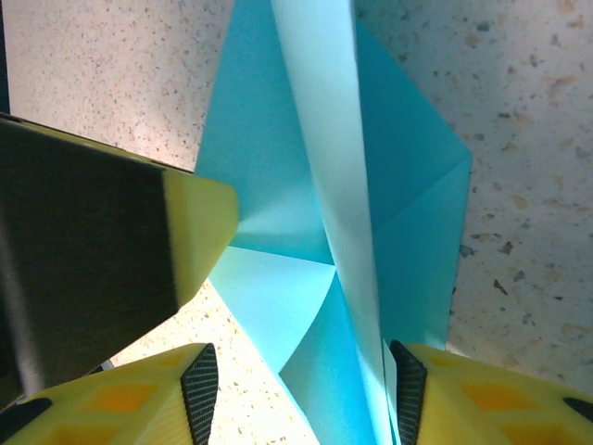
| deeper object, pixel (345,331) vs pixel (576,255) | Pixel (345,331) |
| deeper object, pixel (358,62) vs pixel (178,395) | Pixel (358,62) |
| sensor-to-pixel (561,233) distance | 8 cm |
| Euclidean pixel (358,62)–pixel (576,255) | 8 cm |
